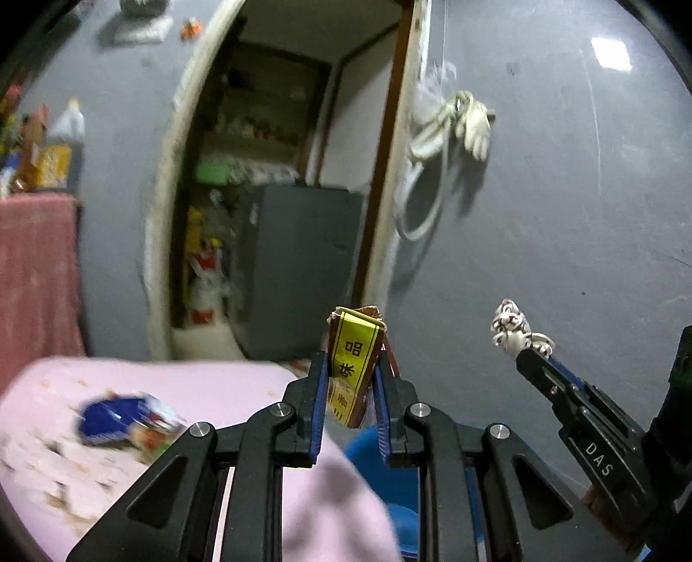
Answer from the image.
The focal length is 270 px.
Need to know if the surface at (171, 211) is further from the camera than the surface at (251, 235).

Nope.

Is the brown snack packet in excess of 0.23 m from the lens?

Nope.

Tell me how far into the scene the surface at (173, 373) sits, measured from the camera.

0.302 m.

